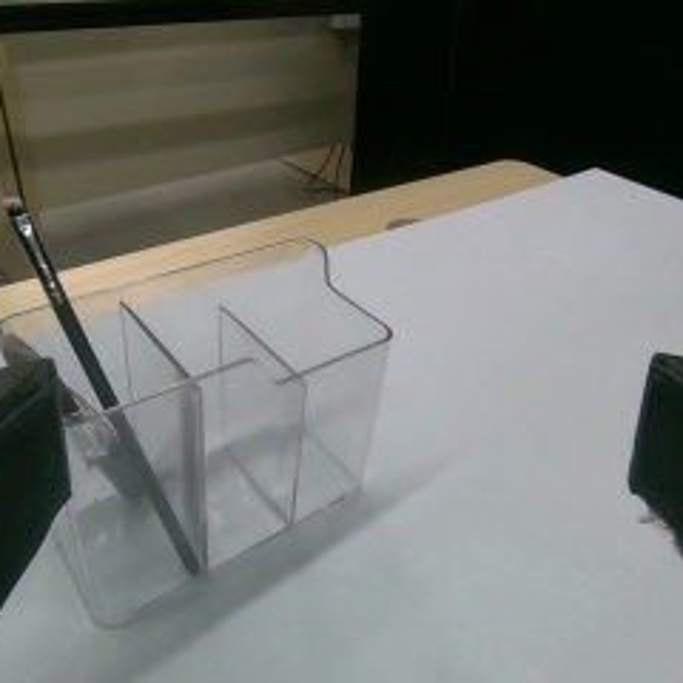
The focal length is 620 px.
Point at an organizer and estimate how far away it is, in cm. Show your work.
Location: (206, 345)
Edges: (177, 270), (252, 548)
Size in the image = √((252 - 177)² + (548 - 270)²) = 288 px
Actual size ≈ 11.3 cm
Distance from the camera = focal length · actual size / size in the image = 620 · 11.3 / 288 = 24.3 cm
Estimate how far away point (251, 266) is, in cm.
24.9
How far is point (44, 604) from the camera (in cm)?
22.7
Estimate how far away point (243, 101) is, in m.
1.668
